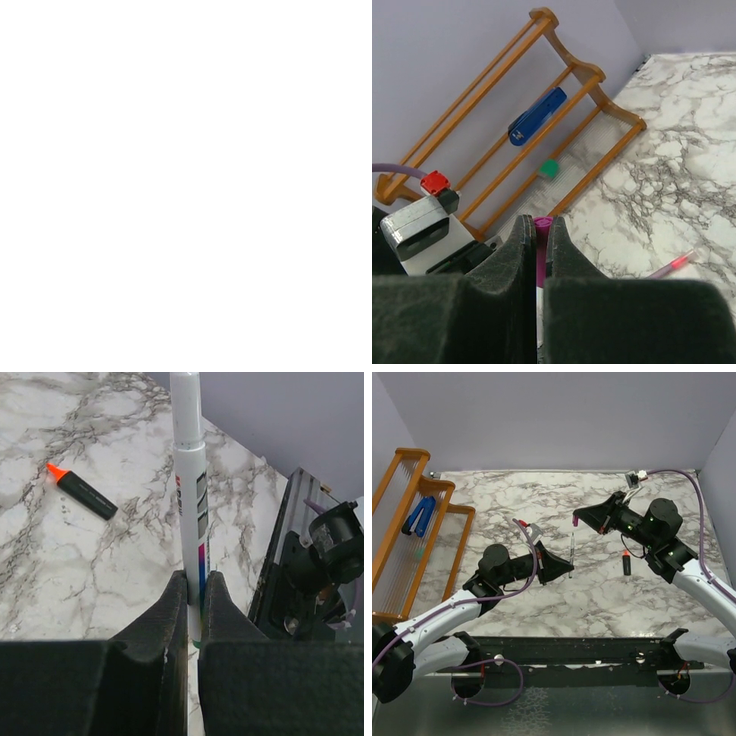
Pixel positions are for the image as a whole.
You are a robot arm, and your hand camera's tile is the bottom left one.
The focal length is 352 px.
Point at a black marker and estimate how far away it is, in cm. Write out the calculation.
Position in the image: (88, 497)
Opposite edges: (45, 465), (114, 514)
Size in the image = sqrt((114 - 45)**2 + (514 - 465)**2) = 85 px
Physical size ~ 10.2 cm
Depth = focal length * physical size / size in the image = 352 * 10.2 / 85 = 42.2 cm
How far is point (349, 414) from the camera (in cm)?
67.3
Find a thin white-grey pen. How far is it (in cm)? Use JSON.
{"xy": [188, 469], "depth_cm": 10.6}
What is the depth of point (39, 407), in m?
0.484
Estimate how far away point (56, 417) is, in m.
0.491
